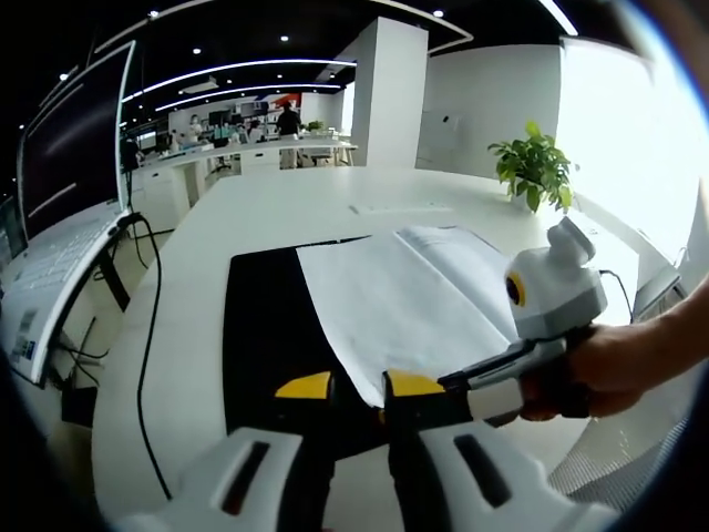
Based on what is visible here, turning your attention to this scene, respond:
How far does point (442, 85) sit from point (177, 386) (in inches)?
157.88

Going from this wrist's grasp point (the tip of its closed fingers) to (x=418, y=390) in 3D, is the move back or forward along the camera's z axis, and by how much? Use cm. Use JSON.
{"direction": "back", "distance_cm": 3.1}

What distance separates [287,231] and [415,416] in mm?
415

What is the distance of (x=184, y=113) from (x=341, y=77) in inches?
178.74

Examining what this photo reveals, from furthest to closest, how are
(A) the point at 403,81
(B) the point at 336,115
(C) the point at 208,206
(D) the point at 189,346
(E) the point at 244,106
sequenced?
(B) the point at 336,115 > (E) the point at 244,106 > (A) the point at 403,81 > (C) the point at 208,206 > (D) the point at 189,346

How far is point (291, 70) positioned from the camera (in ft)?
14.026

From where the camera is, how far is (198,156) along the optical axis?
183.1 centimetres

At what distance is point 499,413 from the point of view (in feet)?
0.317

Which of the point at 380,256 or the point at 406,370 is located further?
the point at 380,256

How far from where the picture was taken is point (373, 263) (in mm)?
347

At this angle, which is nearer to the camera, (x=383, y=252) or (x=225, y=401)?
(x=225, y=401)

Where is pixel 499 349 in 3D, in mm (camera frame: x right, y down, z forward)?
(157, 93, 213)

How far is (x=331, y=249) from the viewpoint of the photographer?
37.8 centimetres

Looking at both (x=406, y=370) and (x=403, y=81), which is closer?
(x=406, y=370)

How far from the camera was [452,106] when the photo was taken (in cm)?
256.3

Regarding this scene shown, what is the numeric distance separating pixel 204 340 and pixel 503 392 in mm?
277

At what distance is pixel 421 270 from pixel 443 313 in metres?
0.084

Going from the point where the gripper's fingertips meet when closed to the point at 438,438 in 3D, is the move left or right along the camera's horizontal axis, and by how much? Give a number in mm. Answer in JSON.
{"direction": "right", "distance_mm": 21}

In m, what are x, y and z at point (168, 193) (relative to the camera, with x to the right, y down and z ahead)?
(-1.917, -0.739, 1.710)

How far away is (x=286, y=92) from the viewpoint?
4930 mm

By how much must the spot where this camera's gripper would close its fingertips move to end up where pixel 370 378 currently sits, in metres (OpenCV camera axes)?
(0.008, 0.043, 0.079)

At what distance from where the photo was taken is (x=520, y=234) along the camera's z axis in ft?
1.710

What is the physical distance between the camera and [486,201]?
766mm

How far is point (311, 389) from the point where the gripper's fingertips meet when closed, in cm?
3.8

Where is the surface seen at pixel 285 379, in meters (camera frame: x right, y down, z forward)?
(-0.066, 0.103, 0.188)

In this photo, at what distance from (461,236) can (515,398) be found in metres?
0.400

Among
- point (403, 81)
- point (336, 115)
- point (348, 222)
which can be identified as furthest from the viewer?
point (336, 115)
